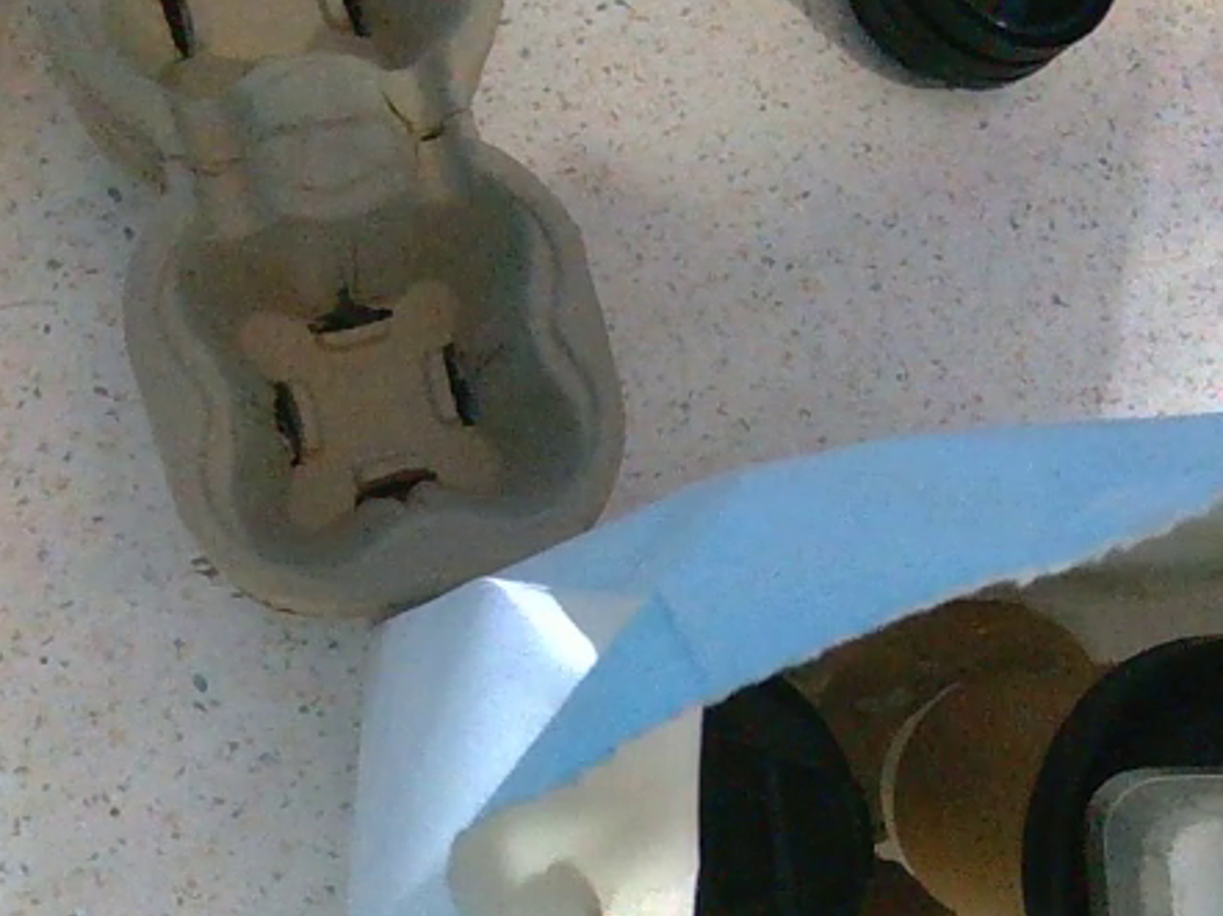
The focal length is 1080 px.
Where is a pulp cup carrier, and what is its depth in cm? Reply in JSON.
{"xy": [383, 397], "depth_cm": 28.1}
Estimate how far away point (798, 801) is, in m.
0.23
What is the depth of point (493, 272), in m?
0.27
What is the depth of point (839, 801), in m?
0.23
